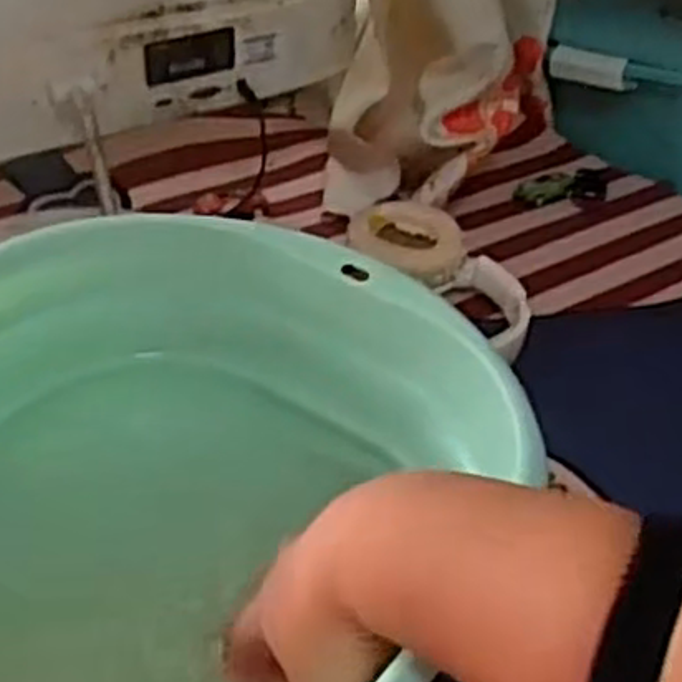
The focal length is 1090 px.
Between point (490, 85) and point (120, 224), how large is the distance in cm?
42.8

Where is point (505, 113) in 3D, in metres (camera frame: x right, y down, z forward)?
(0.145, -0.200, 0.943)

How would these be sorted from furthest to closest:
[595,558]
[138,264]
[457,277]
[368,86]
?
1. [368,86]
2. [457,277]
3. [138,264]
4. [595,558]

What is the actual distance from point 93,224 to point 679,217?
0.56 metres

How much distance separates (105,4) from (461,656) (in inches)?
23.78

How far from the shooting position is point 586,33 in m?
1.15

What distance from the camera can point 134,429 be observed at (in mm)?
598

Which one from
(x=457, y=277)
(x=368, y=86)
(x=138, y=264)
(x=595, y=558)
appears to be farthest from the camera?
(x=368, y=86)

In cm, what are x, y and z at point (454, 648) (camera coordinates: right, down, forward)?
(3.7, 10.0, 36.6)

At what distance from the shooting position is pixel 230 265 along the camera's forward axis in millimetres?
587

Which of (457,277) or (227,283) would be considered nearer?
(227,283)

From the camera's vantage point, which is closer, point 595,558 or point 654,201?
point 595,558

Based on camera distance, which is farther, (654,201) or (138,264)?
(654,201)

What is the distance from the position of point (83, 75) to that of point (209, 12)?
11.2 cm

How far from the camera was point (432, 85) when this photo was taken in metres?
0.91

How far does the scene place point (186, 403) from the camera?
59.8cm

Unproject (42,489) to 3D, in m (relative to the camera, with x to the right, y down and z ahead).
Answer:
(-0.157, 0.077, 0.590)

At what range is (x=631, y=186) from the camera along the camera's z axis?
99.9 centimetres

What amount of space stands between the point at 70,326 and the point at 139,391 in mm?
51

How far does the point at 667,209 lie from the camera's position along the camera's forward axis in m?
0.97

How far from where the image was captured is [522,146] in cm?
108.6

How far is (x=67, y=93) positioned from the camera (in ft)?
2.61
